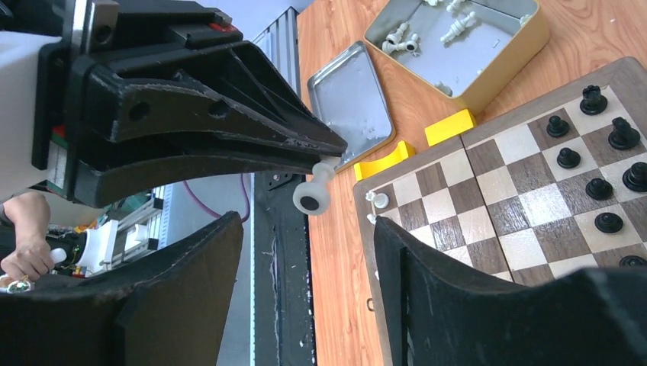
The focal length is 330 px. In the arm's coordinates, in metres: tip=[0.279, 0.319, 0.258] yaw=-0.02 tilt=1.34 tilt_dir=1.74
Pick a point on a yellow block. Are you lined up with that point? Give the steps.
Yellow block: at (459, 122)
Spot straight below the gripper: (470, 272)
Offset right in the picture ≈ 0.023 m, ignoring height (the point only appears left of the landing spot because of the viewpoint)
Offset up in the picture ≈ 0.151 m
Picture right, in the arm's axes = (cos(yaw), sin(yaw)) = (cos(-0.02), sin(-0.02)) = (1.000, -0.020)
Picture up, in the arm's axes = (-sin(yaw), cos(yaw)) = (0.020, 1.000)
Move = offset right × picture right + offset up × picture up = 0.023 × (1.000, -0.020) + 0.151 × (0.020, 1.000) = (0.026, 0.151) m
Goal = tip + move = (0.279, 0.319) + (0.026, 0.151) = (0.305, 0.470) m
Distance to move = √(0.026² + 0.151²) = 0.153 m
Lined up (within 0.02 m)? 0.153 ≥ 0.02, so no
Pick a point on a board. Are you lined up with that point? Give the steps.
Board: at (490, 203)
Spot straight below the gripper: (470, 272)
Offset right in the picture ≈ 0.036 m
Offset up in the picture ≈ 0.057 m
Picture right, in the arm's axes = (cos(yaw), sin(yaw)) = (cos(-0.02), sin(-0.02)) = (1.000, -0.020)
Picture up, in the arm's axes = (-sin(yaw), cos(yaw)) = (0.020, 1.000)
Move = offset right × picture right + offset up × picture up = 0.036 × (1.000, -0.020) + 0.057 × (0.020, 1.000) = (0.037, 0.056) m
Goal = tip + move = (0.279, 0.319) + (0.037, 0.056) = (0.316, 0.375) m
Distance to move = √(0.037² + 0.056²) = 0.067 m
Lined up (within 0.02 m)? 0.067 ≥ 0.02, so no
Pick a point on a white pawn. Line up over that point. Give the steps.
White pawn: at (459, 26)
Spot straight below the gripper: (470, 272)
Offset right in the picture ≈ 0.041 m, ignoring height (the point only appears left of the landing spot because of the viewpoint)
Offset up in the picture ≈ 0.289 m
Picture right, in the arm's axes = (cos(yaw), sin(yaw)) = (cos(-0.02), sin(-0.02)) = (1.000, -0.020)
Picture up, in the arm's axes = (-sin(yaw), cos(yaw)) = (0.020, 1.000)
Move = offset right × picture right + offset up × picture up = 0.041 × (1.000, -0.020) + 0.289 × (0.020, 1.000) = (0.047, 0.288) m
Goal = tip + move = (0.279, 0.319) + (0.047, 0.288) = (0.326, 0.607) m
Distance to move = √(0.047² + 0.288²) = 0.292 m
Lined up before the move (within 0.02 m)? 0.292 ≥ 0.02, so no
